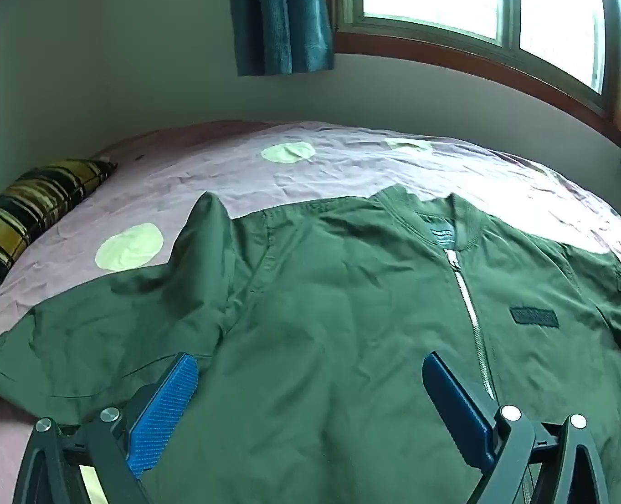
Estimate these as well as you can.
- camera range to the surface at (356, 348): 20 cm.
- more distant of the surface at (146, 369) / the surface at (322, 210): The surface at (322, 210).
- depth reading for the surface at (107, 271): 26 cm.
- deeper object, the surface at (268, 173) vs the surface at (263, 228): The surface at (268, 173).
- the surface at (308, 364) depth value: 18 cm.
